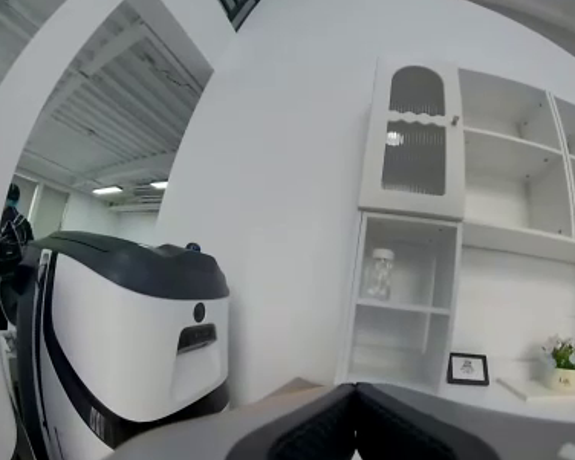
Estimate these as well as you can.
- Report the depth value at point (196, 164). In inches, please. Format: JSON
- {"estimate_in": 52}
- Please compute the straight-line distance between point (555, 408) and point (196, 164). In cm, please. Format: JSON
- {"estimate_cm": 184}
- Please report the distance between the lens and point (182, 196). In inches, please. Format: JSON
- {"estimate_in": 51}
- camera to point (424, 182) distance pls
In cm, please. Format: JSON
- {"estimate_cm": 57}
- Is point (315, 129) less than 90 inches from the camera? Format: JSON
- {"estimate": true}
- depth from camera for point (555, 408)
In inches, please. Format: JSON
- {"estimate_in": 9}
